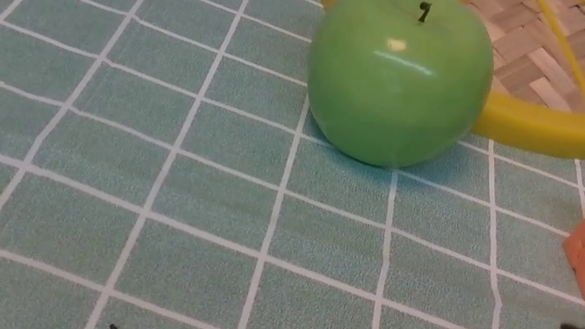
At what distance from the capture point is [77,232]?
259 millimetres

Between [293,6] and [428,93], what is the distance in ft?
0.474

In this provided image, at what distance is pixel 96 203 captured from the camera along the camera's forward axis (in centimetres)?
27.1

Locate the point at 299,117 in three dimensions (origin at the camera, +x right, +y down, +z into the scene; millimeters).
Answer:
(3, -22, 349)

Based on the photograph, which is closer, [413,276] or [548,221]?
[413,276]

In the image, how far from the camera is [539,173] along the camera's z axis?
0.381 metres

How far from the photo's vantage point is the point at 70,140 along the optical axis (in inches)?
11.42

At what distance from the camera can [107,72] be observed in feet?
1.076

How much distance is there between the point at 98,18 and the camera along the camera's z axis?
13.91 inches

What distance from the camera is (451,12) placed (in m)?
0.317

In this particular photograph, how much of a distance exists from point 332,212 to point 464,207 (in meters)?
0.069

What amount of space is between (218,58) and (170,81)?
0.113 feet

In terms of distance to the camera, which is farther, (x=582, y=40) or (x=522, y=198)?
(x=582, y=40)

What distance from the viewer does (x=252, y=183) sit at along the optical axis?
30.7cm

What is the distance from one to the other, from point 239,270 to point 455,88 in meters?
0.112

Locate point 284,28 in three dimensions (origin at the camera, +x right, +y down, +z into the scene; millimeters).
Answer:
(-5, -73, 401)

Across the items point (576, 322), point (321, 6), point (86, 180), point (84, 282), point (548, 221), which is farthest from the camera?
point (321, 6)

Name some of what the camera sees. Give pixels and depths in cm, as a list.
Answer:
- apple (399, 71): 29.6 cm
